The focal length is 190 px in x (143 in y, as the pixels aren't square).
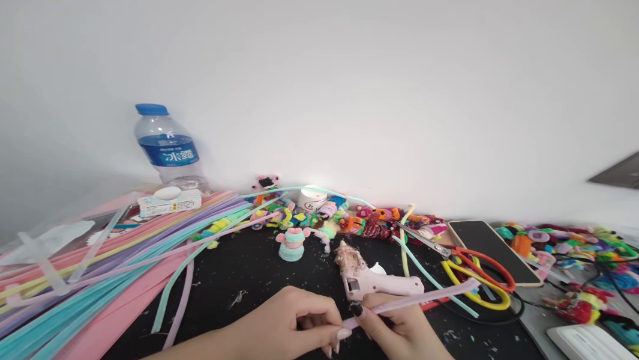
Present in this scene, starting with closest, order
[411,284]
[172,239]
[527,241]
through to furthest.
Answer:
[411,284] < [172,239] < [527,241]

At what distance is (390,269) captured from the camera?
0.988 feet

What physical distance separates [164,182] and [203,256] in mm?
189

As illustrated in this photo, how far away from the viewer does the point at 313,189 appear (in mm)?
366

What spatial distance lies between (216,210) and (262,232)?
96 mm

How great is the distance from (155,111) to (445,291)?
0.427 meters

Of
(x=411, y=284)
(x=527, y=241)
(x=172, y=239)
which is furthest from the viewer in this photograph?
(x=527, y=241)

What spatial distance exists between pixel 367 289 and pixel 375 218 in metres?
0.141

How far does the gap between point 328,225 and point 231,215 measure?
17.2cm

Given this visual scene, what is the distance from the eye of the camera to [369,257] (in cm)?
31.9

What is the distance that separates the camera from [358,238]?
1.157 feet

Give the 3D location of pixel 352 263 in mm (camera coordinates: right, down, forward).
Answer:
(51, 169, 278)

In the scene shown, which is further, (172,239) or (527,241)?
(527,241)

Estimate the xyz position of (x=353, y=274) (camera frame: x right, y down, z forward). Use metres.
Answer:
(0.049, 0.181, 0.264)

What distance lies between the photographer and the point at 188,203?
333 mm

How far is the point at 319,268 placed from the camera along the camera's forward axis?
0.291m

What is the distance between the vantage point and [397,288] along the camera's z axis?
0.829ft

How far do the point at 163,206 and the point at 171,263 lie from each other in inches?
4.95

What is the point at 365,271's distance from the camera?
26.8cm

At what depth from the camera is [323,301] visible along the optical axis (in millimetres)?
194

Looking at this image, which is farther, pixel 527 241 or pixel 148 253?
pixel 527 241

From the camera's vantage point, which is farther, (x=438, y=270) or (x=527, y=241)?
(x=527, y=241)

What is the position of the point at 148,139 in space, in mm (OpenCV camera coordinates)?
(-241, -75, 288)
